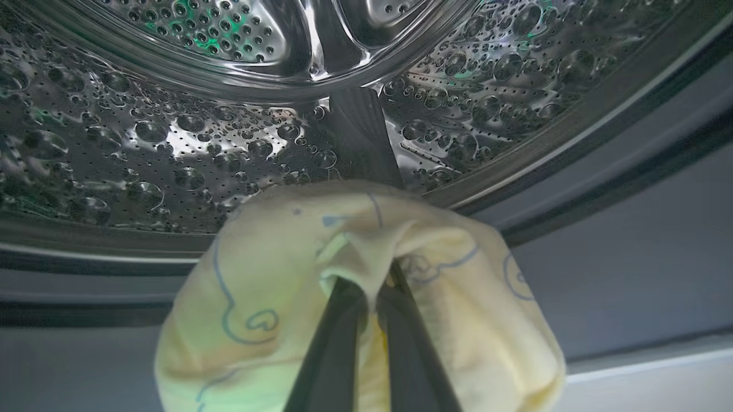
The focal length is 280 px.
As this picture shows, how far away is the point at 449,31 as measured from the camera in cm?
27.0

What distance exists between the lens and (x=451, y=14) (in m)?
0.26

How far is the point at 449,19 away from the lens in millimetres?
267

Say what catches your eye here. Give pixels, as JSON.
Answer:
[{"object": "perforated steel drum", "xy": [171, 143]}]
